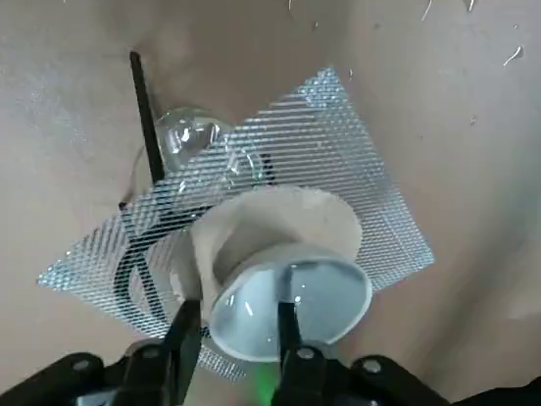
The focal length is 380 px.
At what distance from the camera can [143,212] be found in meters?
0.135

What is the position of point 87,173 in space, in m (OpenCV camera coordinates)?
(-0.124, -0.020, 0.254)

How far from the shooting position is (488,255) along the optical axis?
0.475 m

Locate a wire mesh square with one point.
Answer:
(357, 173)

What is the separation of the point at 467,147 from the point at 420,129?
62mm

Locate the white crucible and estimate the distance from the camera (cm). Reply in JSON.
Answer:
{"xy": [277, 241], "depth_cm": 15.3}

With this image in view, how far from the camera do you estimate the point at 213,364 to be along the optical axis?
7.77 inches

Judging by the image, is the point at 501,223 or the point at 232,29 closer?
the point at 232,29

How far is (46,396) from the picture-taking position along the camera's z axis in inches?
3.50

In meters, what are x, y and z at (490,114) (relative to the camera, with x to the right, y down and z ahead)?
(0.189, -0.076, 0.329)

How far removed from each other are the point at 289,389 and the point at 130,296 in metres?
0.094

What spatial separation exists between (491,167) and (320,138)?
31.4 cm

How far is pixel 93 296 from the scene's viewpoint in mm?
148

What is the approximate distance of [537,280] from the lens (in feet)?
1.840

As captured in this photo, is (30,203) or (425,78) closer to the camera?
(30,203)

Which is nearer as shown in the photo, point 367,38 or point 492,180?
point 367,38

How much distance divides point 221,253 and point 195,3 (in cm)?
14.6

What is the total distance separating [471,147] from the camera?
13.70 inches

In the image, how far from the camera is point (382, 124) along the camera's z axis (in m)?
0.302
